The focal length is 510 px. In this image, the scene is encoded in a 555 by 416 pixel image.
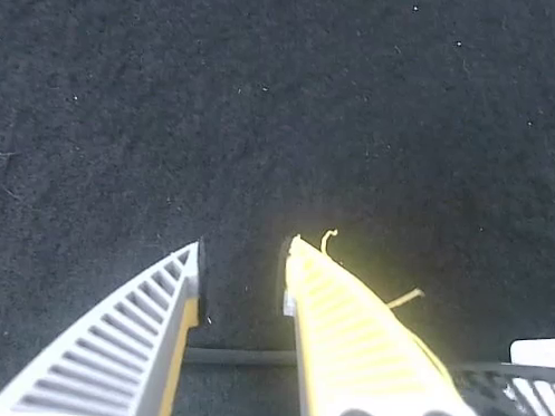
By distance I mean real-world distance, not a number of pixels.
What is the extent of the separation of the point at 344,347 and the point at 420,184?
0.126 m

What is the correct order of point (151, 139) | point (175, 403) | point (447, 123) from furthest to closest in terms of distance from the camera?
point (447, 123), point (151, 139), point (175, 403)

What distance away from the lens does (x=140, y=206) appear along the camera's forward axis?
0.179 m

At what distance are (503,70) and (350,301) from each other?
0.173 m

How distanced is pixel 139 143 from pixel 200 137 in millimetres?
23

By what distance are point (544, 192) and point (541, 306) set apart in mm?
46

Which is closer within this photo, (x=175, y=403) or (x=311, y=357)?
(x=311, y=357)

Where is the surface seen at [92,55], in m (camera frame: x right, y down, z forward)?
(-0.072, -0.060, 0.193)

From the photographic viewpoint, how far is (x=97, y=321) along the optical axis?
0.099m

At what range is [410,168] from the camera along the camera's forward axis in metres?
0.204

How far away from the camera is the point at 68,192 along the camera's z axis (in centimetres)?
17.6

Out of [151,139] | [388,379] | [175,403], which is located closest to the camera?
[388,379]

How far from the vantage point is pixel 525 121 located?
8.69 inches

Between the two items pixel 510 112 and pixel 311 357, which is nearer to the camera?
pixel 311 357

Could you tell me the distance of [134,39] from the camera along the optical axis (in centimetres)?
19.8

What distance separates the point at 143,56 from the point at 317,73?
7.1 cm

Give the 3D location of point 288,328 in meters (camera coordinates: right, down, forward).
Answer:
(0.004, 0.041, 0.177)

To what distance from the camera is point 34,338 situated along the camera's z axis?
0.161 meters

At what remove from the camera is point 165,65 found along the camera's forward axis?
0.198 m

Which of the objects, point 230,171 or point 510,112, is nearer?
point 230,171

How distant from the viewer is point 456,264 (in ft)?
0.641

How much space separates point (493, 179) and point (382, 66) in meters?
0.065

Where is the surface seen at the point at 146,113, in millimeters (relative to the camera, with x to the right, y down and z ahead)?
(-50, -36, 190)
